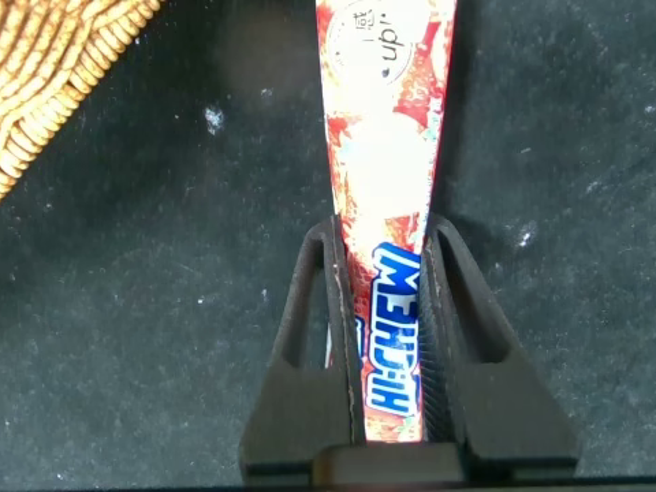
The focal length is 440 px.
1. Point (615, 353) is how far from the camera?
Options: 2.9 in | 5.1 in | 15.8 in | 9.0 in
5.1 in
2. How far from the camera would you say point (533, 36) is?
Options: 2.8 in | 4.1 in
4.1 in
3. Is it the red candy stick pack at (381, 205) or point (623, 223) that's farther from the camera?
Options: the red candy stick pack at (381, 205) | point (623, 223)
point (623, 223)
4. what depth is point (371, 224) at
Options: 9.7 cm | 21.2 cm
9.7 cm
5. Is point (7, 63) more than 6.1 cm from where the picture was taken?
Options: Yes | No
Yes
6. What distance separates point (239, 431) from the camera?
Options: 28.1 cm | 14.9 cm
14.9 cm
